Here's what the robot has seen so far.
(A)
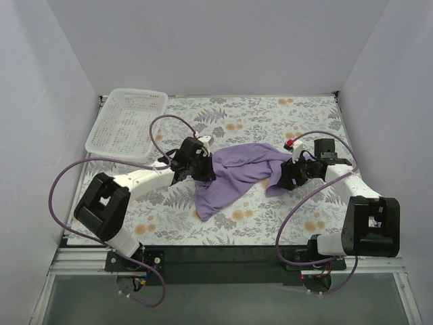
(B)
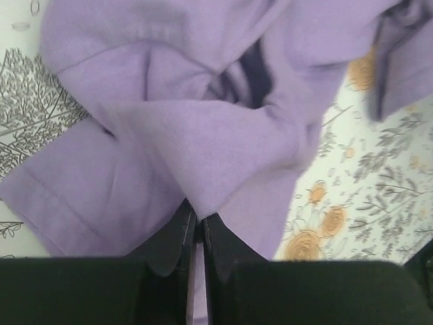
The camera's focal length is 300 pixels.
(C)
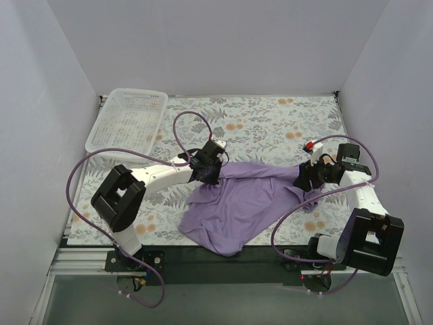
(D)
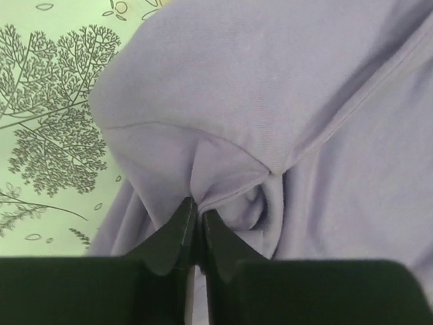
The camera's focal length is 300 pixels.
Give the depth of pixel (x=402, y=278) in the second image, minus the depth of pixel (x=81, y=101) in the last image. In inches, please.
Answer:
-4.8 inches
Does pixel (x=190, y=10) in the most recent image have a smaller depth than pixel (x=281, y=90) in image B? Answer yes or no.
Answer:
yes
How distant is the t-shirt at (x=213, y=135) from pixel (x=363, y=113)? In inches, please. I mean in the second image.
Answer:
7.7 inches
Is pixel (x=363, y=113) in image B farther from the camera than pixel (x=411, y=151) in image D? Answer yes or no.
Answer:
yes
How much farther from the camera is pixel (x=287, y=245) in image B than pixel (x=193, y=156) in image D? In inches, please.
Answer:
4.2 inches
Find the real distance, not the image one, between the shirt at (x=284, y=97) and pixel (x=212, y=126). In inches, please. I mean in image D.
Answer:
1.6 inches
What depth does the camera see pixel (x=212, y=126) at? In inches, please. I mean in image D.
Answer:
6.0 inches
